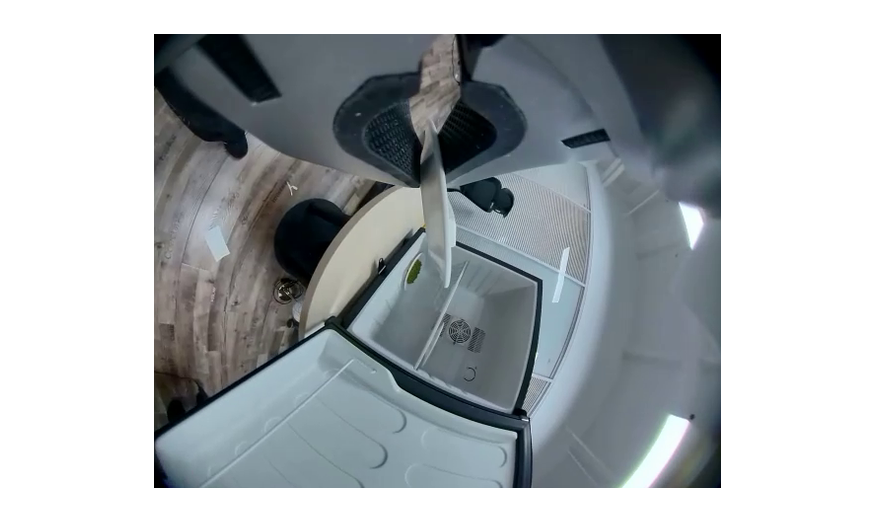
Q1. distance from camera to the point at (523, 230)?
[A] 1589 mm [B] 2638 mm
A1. [A]

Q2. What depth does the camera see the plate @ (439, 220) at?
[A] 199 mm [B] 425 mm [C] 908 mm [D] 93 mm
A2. [D]

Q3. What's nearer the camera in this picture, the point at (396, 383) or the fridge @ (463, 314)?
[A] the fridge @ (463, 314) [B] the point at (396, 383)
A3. [B]

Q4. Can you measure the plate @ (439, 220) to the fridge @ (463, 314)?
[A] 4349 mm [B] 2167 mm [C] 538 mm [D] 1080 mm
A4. [C]

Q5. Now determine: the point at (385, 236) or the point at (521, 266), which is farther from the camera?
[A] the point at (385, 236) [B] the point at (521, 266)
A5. [B]

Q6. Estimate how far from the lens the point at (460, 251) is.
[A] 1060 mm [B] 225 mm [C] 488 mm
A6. [C]

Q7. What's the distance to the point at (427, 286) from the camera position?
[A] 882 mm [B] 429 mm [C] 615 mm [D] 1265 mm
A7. [C]

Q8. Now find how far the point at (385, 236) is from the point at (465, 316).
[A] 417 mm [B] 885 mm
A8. [A]

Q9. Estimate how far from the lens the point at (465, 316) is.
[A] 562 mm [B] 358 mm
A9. [A]

